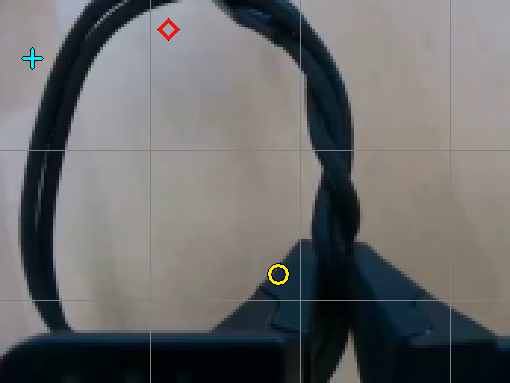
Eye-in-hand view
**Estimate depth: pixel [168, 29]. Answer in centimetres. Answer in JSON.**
{"answer_cm": 17.6}

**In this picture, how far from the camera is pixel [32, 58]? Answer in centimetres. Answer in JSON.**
{"answer_cm": 19.6}

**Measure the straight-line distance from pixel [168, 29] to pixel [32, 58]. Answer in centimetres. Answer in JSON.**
{"answer_cm": 7.3}

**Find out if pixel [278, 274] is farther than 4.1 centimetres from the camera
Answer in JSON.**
{"answer": true}

